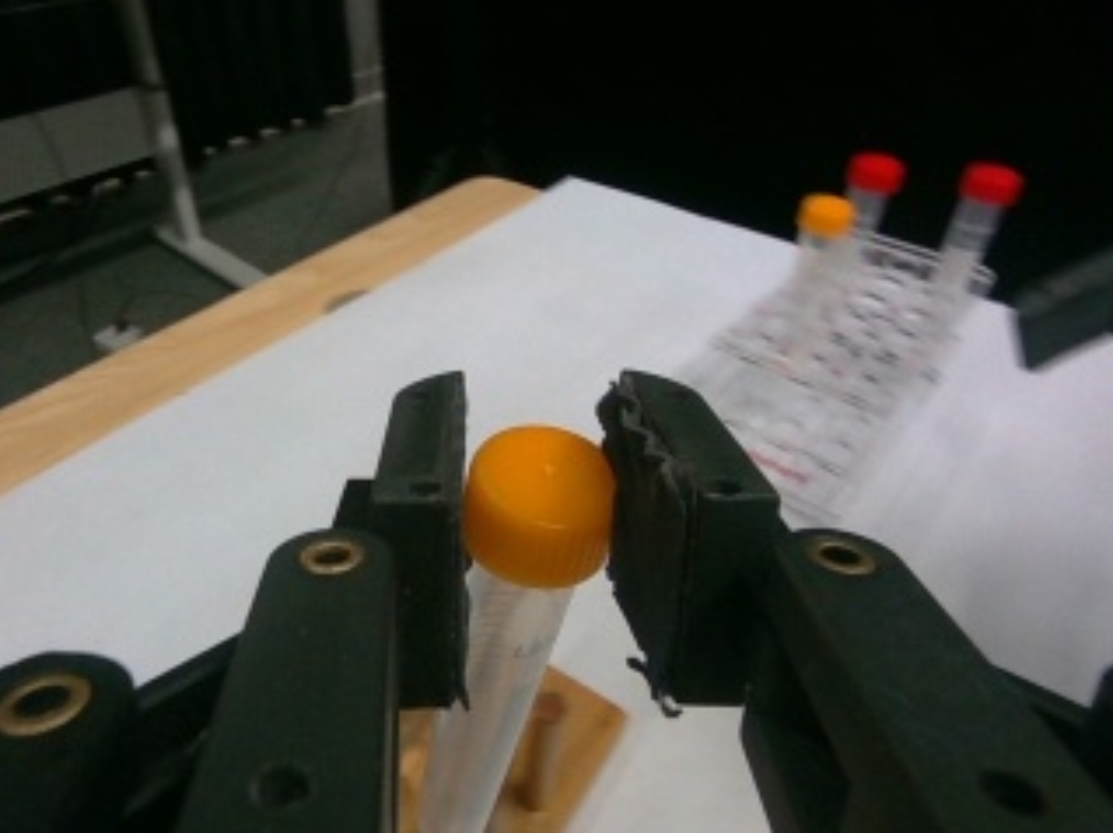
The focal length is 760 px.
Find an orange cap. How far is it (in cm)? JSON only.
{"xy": [537, 491], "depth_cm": 8.4}
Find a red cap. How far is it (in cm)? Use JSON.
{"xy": [992, 180], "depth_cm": 35.3}
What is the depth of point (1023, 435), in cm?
40.2
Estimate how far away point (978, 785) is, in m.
0.05
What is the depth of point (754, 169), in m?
1.06
